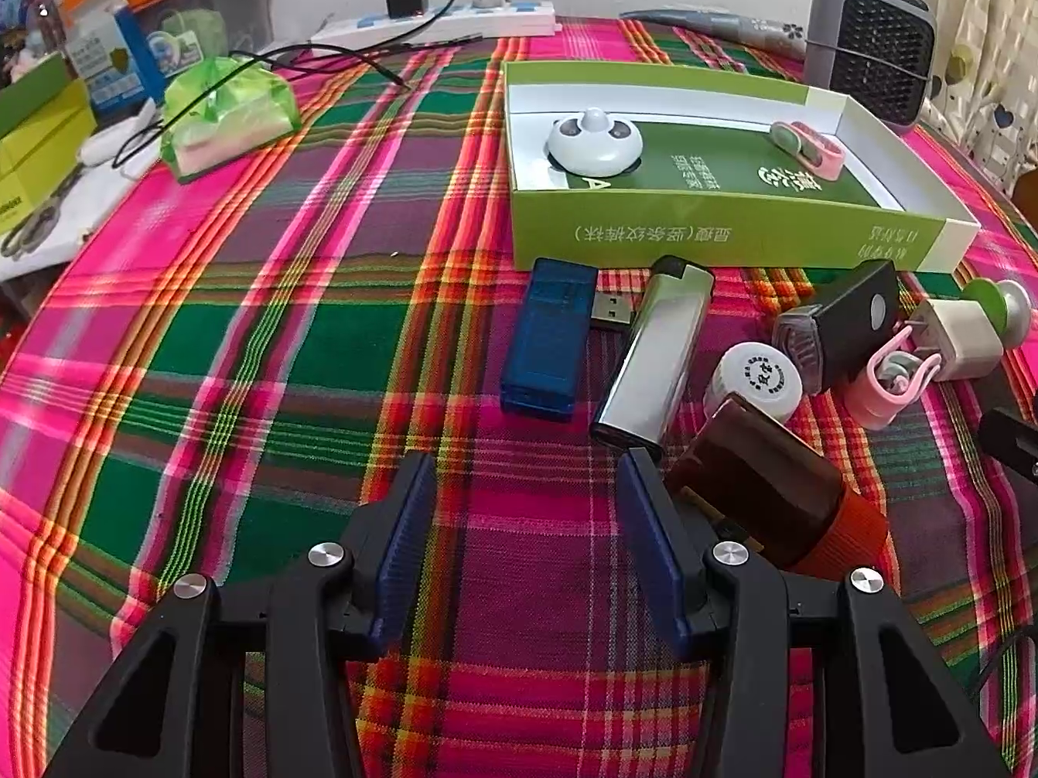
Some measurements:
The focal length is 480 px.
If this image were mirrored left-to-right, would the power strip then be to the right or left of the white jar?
Right.
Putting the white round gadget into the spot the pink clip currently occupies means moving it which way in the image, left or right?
Right.
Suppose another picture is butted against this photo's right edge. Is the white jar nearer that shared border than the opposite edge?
Yes.
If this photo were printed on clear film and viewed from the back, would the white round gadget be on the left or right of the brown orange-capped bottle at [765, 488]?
Right.
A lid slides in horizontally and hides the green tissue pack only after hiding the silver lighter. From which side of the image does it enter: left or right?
Right.
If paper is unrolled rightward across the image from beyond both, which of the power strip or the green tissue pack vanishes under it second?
The power strip.
